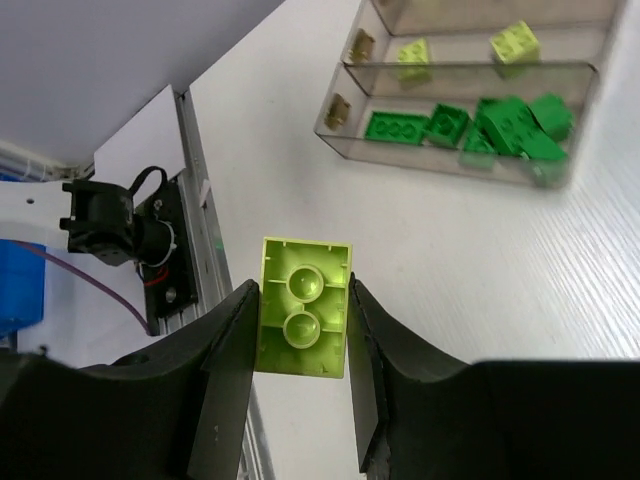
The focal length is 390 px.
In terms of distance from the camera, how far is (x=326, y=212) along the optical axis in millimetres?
443

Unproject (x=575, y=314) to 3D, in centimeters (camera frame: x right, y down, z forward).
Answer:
(19.6, 5.3, 29.9)

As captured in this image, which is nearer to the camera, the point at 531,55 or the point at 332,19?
the point at 531,55

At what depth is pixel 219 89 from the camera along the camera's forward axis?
0.607 m

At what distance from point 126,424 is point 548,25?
45.0 cm

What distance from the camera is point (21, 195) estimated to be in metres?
0.405

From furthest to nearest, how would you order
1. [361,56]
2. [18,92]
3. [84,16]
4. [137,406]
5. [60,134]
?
1. [60,134]
2. [18,92]
3. [84,16]
4. [361,56]
5. [137,406]

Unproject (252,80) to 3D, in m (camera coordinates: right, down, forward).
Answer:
(-0.100, -0.242, 0.572)

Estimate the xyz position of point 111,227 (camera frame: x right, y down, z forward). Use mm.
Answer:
(-237, -21, 442)

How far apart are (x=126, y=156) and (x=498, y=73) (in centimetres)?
61.6

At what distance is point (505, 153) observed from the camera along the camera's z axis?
0.332 meters

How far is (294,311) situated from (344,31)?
0.470 m

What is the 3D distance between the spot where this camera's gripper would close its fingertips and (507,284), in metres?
0.244

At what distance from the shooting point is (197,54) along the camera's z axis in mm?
651

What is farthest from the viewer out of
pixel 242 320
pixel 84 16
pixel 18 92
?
pixel 18 92

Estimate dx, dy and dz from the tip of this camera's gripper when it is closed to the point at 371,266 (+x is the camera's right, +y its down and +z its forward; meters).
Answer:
(0.058, 0.004, 0.248)

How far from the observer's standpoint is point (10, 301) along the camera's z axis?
2.271 ft

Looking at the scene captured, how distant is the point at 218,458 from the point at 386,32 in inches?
18.64

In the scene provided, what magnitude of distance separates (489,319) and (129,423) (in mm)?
327

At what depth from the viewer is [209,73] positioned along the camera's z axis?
0.634 metres

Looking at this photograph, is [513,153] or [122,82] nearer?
[513,153]

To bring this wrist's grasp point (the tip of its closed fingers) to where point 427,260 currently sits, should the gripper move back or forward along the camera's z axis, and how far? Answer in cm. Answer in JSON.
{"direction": "forward", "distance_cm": 22.0}

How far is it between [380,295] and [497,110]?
19.6 cm

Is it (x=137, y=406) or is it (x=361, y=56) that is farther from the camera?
(x=361, y=56)

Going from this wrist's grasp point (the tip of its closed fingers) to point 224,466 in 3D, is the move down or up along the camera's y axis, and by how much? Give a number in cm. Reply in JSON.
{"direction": "down", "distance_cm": 3.5}

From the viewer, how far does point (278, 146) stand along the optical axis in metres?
0.509

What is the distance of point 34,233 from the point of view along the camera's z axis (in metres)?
0.411
